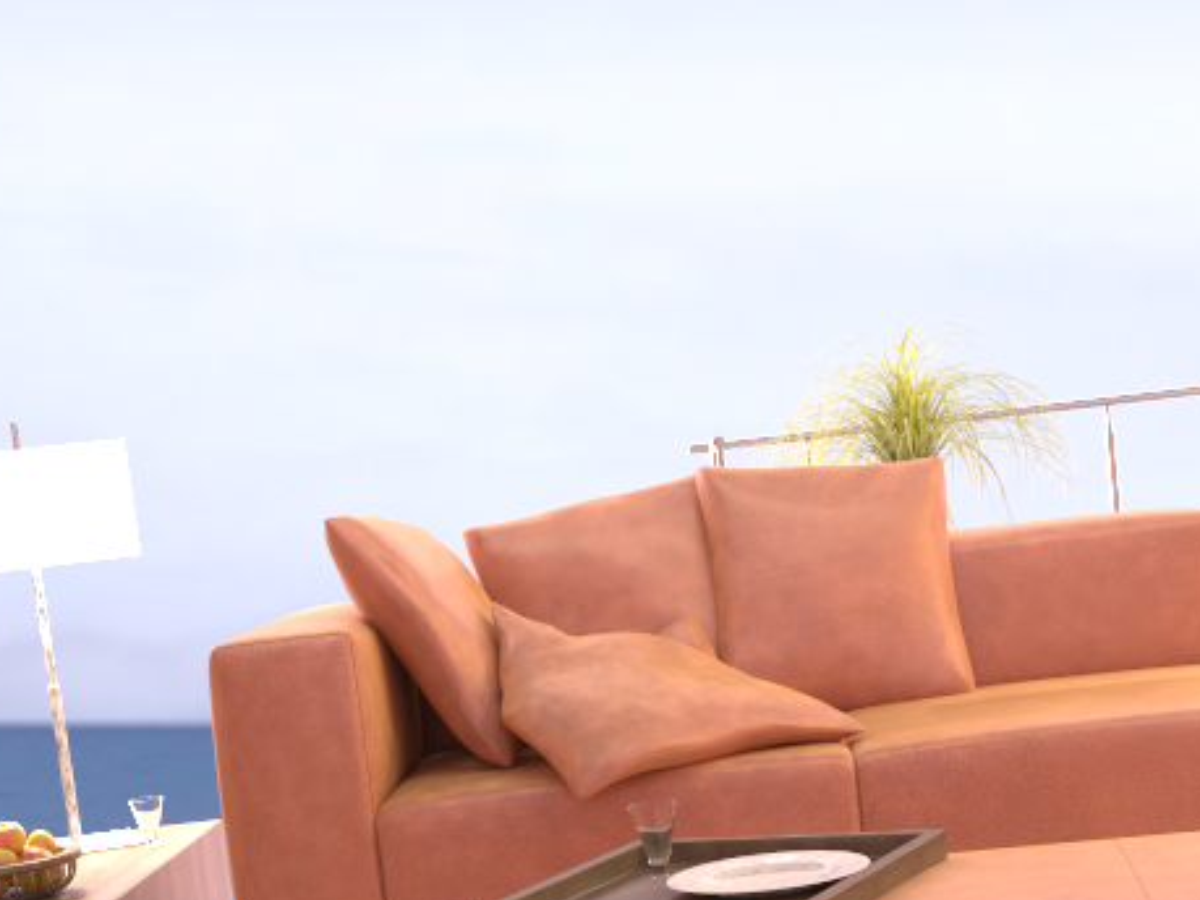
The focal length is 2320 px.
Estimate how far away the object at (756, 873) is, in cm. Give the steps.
Opposite edges: (666, 878), (866, 867)
Real span ≈ 23.5 cm
Span in pixels = √((866 - 666)² + (878 - 867)²) = 200 px
Distance from the camera = focal length · real span / span in pixels = 2320 · 23.5 / 200 = 272.6 cm
